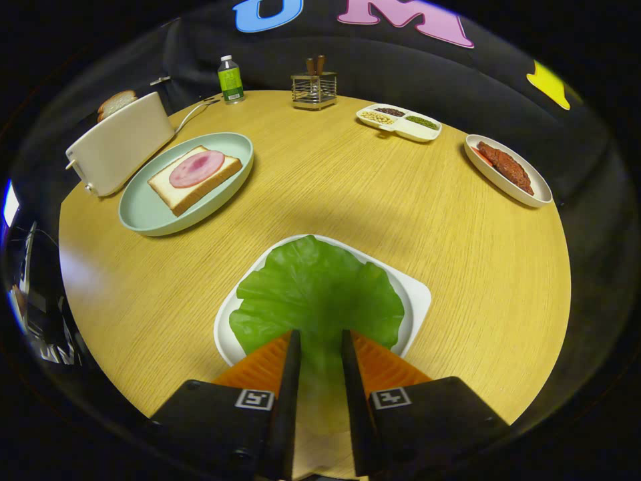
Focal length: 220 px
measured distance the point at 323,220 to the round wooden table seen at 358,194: 58 mm
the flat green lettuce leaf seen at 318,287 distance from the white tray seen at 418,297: 78 mm
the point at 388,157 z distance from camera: 281 mm
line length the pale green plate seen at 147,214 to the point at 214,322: 190 mm
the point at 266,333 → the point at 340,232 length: 120 mm
